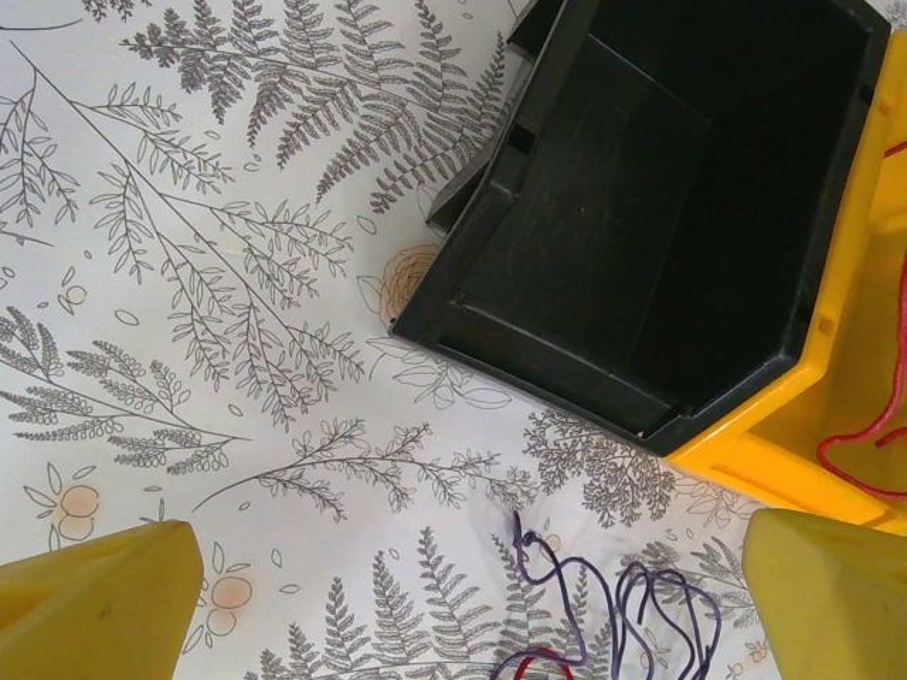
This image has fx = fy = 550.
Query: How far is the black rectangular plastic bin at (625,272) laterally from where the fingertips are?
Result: 7.3 centimeters right
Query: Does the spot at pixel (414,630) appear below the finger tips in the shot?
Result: yes
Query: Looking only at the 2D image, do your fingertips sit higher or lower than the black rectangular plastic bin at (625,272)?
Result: lower
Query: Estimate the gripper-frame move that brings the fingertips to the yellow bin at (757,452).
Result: 11.4 centimeters right, 6.0 centimeters down and 10.3 centimeters forward
